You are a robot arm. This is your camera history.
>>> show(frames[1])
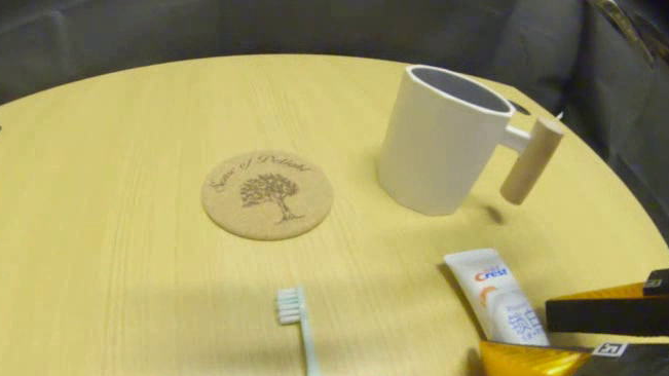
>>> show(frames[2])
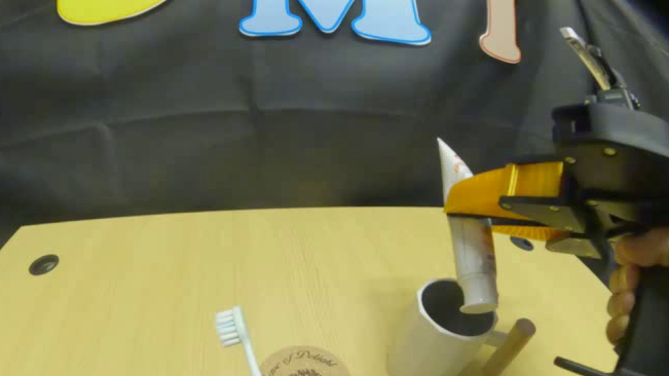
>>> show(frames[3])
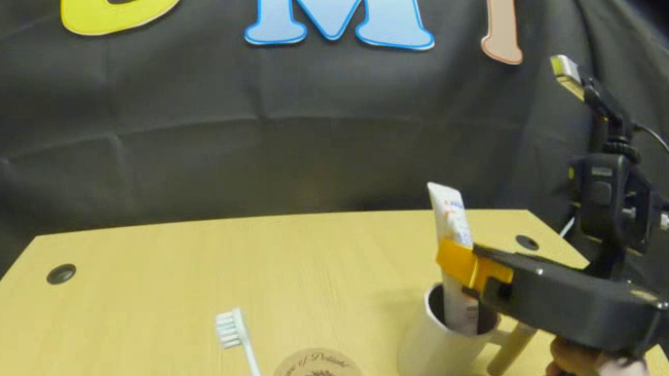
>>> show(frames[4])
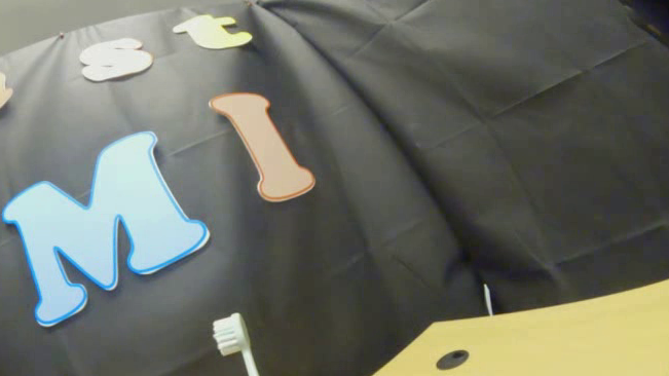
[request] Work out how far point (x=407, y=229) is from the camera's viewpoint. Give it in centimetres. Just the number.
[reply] 91.7
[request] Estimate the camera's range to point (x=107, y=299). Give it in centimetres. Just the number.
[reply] 43.8
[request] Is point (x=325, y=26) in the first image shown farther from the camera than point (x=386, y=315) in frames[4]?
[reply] no
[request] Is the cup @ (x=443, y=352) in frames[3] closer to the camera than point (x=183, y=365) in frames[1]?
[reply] no
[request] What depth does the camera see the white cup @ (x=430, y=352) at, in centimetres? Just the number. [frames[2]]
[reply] 24.2
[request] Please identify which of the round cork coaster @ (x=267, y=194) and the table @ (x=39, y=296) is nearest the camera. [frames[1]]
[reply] table
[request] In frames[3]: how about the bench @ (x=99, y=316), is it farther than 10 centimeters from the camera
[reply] yes
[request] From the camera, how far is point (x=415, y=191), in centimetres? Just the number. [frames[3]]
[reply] 78.5
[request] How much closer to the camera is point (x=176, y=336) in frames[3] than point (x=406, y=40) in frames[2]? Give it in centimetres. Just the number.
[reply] 34.0
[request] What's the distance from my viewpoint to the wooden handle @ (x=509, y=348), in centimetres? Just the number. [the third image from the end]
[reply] 26.0
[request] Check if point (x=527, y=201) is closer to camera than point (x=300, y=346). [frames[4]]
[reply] no
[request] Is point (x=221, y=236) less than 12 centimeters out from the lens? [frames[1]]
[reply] no
